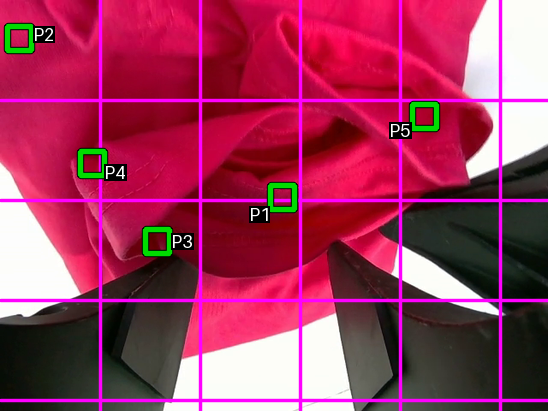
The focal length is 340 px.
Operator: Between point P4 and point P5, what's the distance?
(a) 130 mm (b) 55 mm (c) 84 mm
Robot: (a)
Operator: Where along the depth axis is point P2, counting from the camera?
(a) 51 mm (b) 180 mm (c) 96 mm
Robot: (c)
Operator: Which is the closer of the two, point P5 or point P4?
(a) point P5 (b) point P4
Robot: (b)
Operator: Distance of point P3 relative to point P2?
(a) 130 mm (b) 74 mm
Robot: (b)
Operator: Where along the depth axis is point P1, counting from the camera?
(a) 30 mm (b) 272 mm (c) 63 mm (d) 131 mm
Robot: (d)
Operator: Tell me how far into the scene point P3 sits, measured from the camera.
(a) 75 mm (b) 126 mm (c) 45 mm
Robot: (b)
